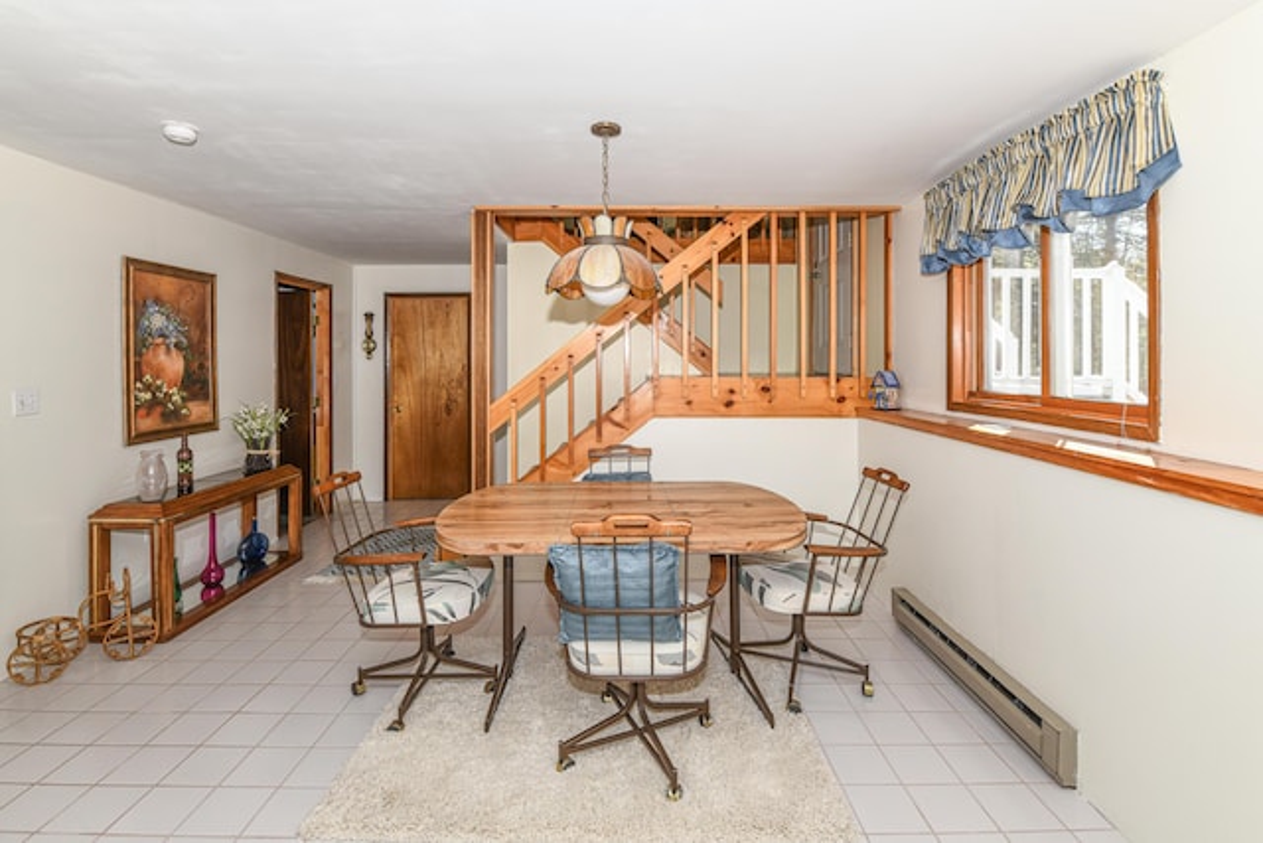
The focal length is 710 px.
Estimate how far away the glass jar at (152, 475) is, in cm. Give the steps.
Endpoints: (150, 449), (153, 502)
Actual size ≈ 27.1 cm
Size in pixels = √((153 - 150)² + (502 - 449)²) = 53 px
Distance = focal length × actual size / size in pixels = 710 × 27.1 / 53 = 363.0 cm
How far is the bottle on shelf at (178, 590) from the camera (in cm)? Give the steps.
Endpoints: (177, 558), (179, 618)
Actual size ≈ 31.8 cm
Size in pixels = √((179 - 177)² + (618 - 558)²) = 60 px
Distance = focal length × actual size / size in pixels = 710 × 31.8 / 60 = 376.3 cm
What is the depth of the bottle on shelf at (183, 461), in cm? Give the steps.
Endpoints: (184, 433), (185, 495)
Actual size ≈ 34.5 cm
Size in pixels = √((185 - 184)² + (495 - 433)²) = 62 px
Distance = focal length × actual size / size in pixels = 710 × 34.5 / 62 = 395.1 cm
